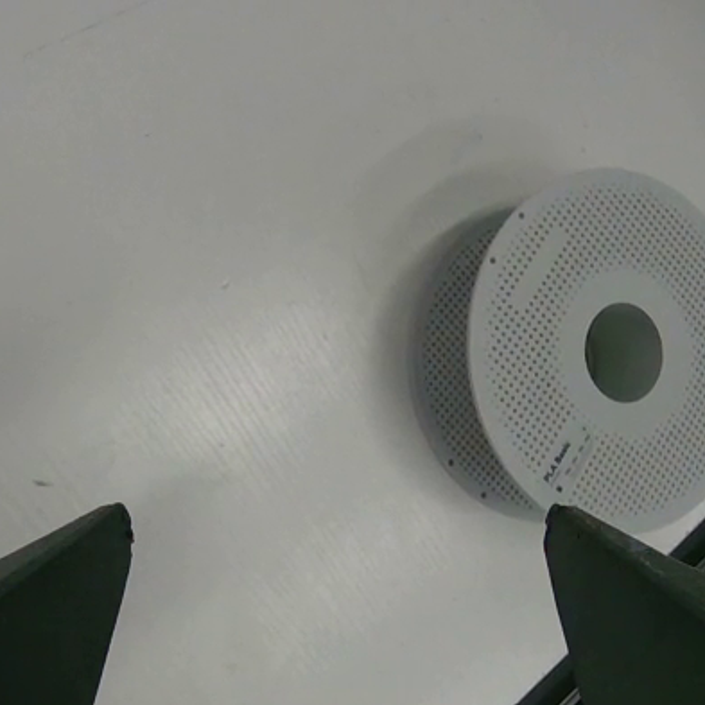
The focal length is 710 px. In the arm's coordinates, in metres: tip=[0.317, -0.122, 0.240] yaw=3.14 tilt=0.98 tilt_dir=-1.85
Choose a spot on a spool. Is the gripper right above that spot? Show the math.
Spool: pixel (609, 350)
Spot straight below the gripper: (173, 493)
Error right in the picture ≈ 0.245 m
Error up in the picture ≈ 0.081 m
Picture right, in the arm's axes = (cos(yaw), sin(yaw)) = (cos(3.14), sin(3.14)) = (-1.000, 0.002)
Picture up, in the arm's axes = (-sin(yaw), cos(yaw)) = (-0.002, -1.000)
Move = error right × picture right + error up × picture up = 0.245 × (-1.000, 0.002) + 0.081 × (-0.002, -1.000) = (-0.245, -0.081) m
New position = tip + move = (0.317, -0.122) + (-0.245, -0.081) = (0.072, -0.203) m
Length of the move = √((-0.245)² + (-0.081)²) = 0.258 m
Lined up (within 0.02 m)? 0.258 ≥ 0.02, so no
